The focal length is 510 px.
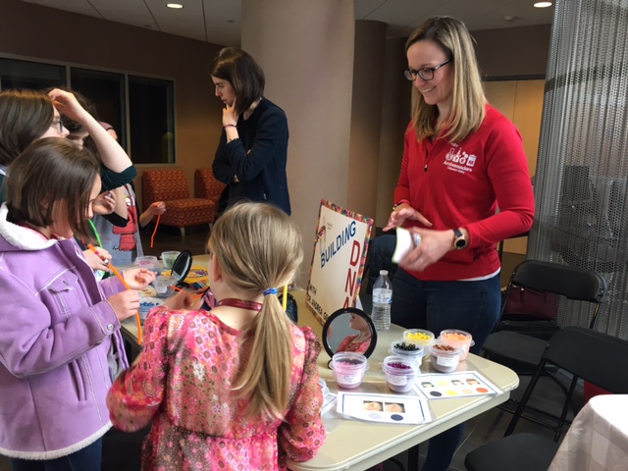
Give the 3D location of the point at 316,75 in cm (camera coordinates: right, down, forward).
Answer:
(2, -125, 394)

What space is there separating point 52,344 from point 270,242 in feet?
1.99

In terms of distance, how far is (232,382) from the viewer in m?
1.01

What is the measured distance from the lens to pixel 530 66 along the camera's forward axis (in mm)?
6707

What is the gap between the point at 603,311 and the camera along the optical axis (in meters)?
3.03

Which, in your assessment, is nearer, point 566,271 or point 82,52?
point 566,271

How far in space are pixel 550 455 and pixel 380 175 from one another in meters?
6.51

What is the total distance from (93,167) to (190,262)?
35.4 inches

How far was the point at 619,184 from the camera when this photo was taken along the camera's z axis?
9.45 ft

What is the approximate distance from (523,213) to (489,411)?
1823mm

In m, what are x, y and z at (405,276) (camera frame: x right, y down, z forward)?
(0.32, 0.14, 1.76)

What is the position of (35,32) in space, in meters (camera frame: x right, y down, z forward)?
(-3.58, -2.61, 6.51)

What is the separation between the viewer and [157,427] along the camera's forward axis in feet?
3.53

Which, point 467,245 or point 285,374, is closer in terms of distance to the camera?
point 285,374

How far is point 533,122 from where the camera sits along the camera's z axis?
23.3 ft

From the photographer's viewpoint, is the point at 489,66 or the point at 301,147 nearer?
the point at 301,147

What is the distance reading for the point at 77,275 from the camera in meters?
1.37

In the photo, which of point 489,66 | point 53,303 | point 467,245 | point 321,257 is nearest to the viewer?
point 53,303

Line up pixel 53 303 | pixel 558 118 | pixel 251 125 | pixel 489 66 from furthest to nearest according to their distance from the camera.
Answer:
pixel 489 66
pixel 558 118
pixel 251 125
pixel 53 303

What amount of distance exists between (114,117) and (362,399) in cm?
758

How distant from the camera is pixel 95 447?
1394 millimetres

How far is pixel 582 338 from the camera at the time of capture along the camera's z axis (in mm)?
1752

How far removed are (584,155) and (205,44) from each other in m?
7.18
